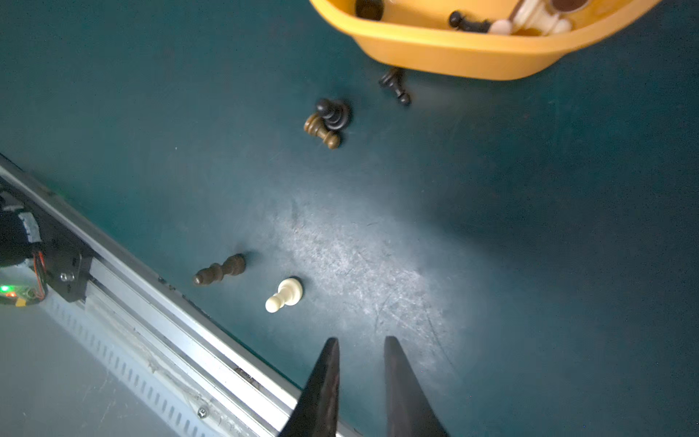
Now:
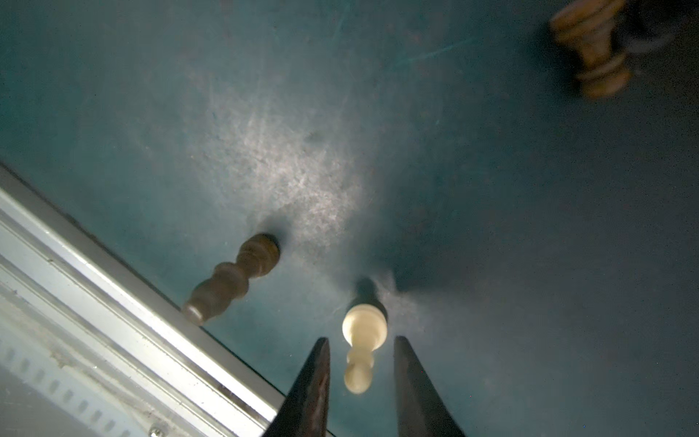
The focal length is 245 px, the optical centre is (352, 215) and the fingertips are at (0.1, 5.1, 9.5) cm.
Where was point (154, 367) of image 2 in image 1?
[199, 361]
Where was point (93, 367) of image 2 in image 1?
[168, 369]
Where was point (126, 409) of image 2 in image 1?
[185, 397]
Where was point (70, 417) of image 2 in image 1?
[158, 417]
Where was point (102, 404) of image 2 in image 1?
[174, 398]
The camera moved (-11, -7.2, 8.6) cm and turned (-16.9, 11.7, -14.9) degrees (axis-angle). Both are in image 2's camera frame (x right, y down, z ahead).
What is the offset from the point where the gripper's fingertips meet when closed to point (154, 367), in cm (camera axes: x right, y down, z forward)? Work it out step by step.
In image 1: (199, 361)
Lens distortion: small
With the camera's turn undone = (199, 361) rotated by (16.9, -11.7, 14.9) degrees = (114, 241)
Shift in y = 241 - 367 = -126 px
Pixels from centre = 241 - 215 = 26 px
Depth = (focal length × move down - pixels from centre × move ahead) / shift = (245 × (-7.2) - 26 × 8.6) / (-126) = (-1764 - 223.6) / (-126) = -1987.6 / (-126) = 15.8 cm
Right of the camera ≈ -12.8 cm
Down from the camera ≈ 9.2 cm
From the fingertips = (right, down, depth) - fingertips = (-12.8, 9.2, 15.8) - (0.1, 5.1, 9.5) = (-12.9, 4.1, 6.3) cm
Would closing now pinch that exact spot? no
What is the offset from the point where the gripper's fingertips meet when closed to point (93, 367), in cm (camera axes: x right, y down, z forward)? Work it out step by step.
In image 1: (168, 369)
Lens distortion: small
With the camera's turn undone = (168, 369) rotated by (16.9, -11.7, 14.9) degrees = (74, 242)
Shift in y = 242 - 367 = -125 px
Pixels from centre = 242 - 215 = 27 px
Depth = (focal length × move down - pixels from centre × move ahead) / shift = (245 × (-7.2) - 27 × 8.6) / (-125) = (-1764 - 232.2) / (-125) = -1996.2 / (-125) = 16.0 cm
Right of the camera ≈ -16.9 cm
Down from the camera ≈ 9.3 cm
From the fingertips = (right, down, depth) - fingertips = (-16.9, 9.3, 16.0) - (0.1, 5.1, 9.5) = (-17.0, 4.2, 6.5) cm
Would closing now pinch that exact spot? no
